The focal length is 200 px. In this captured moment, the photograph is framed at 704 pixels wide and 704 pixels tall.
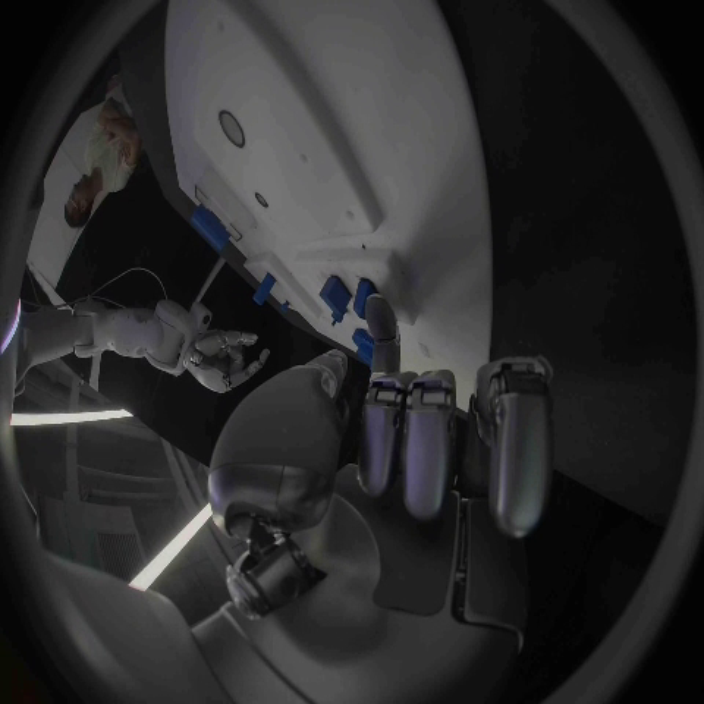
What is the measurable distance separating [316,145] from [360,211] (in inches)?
1.21

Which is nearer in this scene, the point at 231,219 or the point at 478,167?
the point at 478,167

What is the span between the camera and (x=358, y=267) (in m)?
0.12

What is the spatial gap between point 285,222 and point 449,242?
0.11 meters

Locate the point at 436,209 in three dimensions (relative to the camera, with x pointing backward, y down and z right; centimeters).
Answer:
(-6.9, -4.7, 3.3)

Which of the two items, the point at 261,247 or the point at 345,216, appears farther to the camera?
the point at 261,247

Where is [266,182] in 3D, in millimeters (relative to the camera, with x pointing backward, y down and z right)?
(-100, -86, -56)

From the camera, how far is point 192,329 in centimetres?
31.2

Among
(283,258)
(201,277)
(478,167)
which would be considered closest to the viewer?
(478,167)

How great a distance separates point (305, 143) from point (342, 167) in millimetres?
19

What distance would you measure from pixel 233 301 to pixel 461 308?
1.36 meters

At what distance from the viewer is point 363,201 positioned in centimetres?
7.8

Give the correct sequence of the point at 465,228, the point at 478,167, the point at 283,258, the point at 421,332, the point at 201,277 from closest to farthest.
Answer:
1. the point at 478,167
2. the point at 465,228
3. the point at 421,332
4. the point at 283,258
5. the point at 201,277

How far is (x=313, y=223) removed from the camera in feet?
0.37

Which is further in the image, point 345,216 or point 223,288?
point 223,288

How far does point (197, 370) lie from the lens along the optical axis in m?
0.31

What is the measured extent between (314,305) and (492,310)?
23.7 cm

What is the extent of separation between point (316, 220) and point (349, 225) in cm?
2.7

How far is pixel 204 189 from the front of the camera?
0.13 m

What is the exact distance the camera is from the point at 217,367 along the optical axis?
33.4cm

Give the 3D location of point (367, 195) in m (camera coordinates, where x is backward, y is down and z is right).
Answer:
(-0.079, -0.057, 0.006)

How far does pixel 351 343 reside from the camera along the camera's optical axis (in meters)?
0.36

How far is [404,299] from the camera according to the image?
0.12 meters
